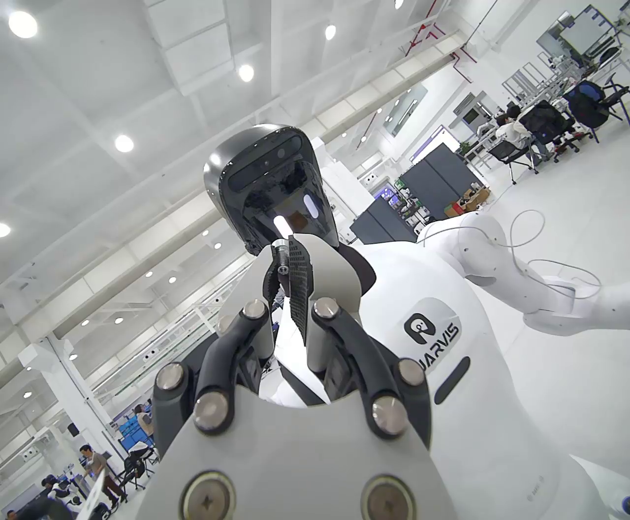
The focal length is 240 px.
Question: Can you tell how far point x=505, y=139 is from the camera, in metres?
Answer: It's roughly 2.932m from the lens.

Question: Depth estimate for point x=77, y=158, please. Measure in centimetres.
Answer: Approximately 290.4cm.

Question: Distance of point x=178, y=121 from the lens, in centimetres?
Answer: Its depth is about 348.8cm.

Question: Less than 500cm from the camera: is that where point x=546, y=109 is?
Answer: Yes.

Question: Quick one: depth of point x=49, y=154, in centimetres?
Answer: Estimated at 264.2cm.

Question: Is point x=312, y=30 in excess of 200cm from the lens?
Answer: Yes.

